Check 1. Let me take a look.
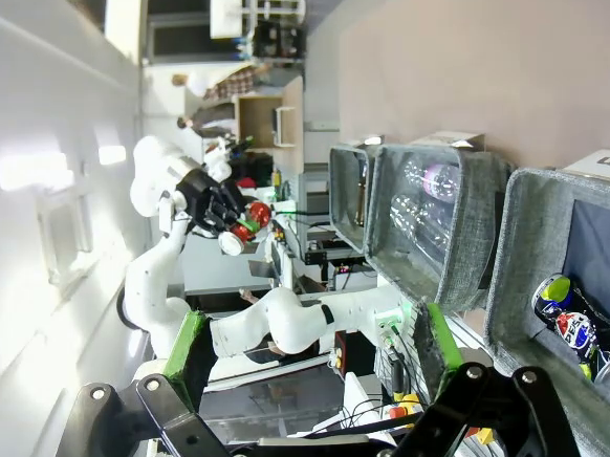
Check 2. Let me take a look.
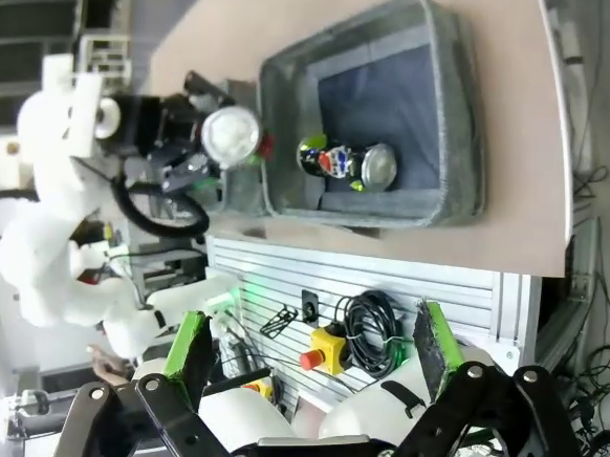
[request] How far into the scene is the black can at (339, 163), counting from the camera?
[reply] 0.45 metres, roughly.
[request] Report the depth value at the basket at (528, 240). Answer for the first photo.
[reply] 0.39 metres or so.
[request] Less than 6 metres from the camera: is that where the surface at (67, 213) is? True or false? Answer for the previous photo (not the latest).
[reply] true
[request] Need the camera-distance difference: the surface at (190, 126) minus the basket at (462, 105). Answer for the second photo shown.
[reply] 0.05 metres farther.
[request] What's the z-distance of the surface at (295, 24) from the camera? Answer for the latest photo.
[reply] It's roughly 0.56 metres from the lens.
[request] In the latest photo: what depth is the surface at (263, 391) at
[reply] Roughly 0.99 metres.
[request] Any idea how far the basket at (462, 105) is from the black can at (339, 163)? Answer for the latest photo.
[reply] 0.17 metres or so.
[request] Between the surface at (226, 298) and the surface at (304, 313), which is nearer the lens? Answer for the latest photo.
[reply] The surface at (304, 313) is the nearer one.
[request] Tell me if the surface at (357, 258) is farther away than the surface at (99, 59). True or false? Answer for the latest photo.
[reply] false
